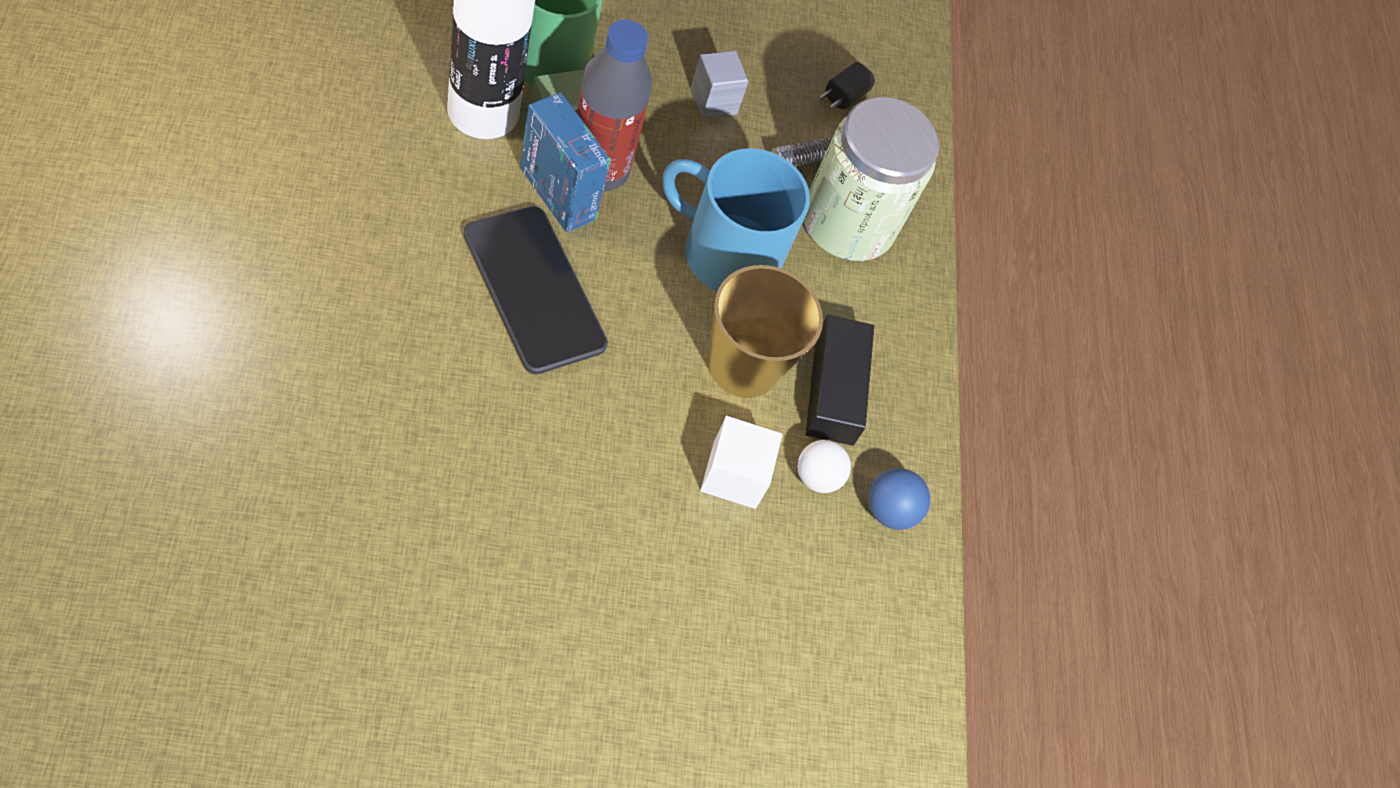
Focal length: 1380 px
**What distance separates the plug located at (848,86) from the camera? No need to be exact.**
About 1220 mm.

**Estimate how far from the lens the phone located at (535,289) is. No need to be exact.**
1079 mm from the camera.

**How much is the distance from pixel (967,237) to the mug located at (746,200)? No need to be exact.**
Close to 1114 mm.

**Depth of pixel (860,170) from the viewer? No need to be exact.**
Pixel (860,170) sits about 1068 mm away.

**What's the depth to the mug located at (746,200)? No need to be exact.**
1138 mm from the camera.

**Distance between the bottle located at (617,97) and pixel (705,247) please
No need to be exact.**
I get 135 mm.

**What's the depth of the bottle located at (617,97) in this frame? No need to be exact.**
Maybe 1045 mm.

**What's the distance to pixel (967,237) from the camera position? No need to be exact.**
2180 mm.

